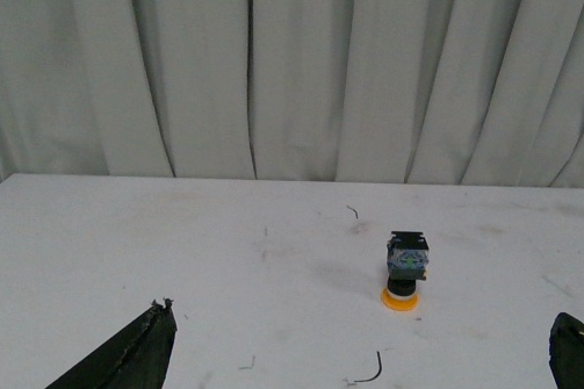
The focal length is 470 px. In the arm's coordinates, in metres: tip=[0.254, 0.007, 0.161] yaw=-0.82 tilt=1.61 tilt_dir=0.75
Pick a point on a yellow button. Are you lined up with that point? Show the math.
Yellow button: at (405, 269)
Going straight down, the gripper lands: below the picture
Error right in the picture: about 0.088 m
Error up in the picture: about 0.286 m
Picture right, in the arm's axes = (cos(yaw), sin(yaw)) = (cos(-0.82), sin(-0.82)) = (0.682, -0.731)
Picture up, in the arm's axes = (-sin(yaw), cos(yaw)) = (0.731, 0.682)
Move = error right * picture right + error up * picture up = 0.088 * (0.682, -0.731) + 0.286 * (0.731, 0.682) = (0.269, 0.131) m
Target = tip + move = (0.254, 0.007) + (0.269, 0.131) = (0.523, 0.138) m
Distance to move = sqrt(0.269^2 + 0.131^2) = 0.299 m
Lined up (within 0.02 m)? 0.299 >= 0.02, so no
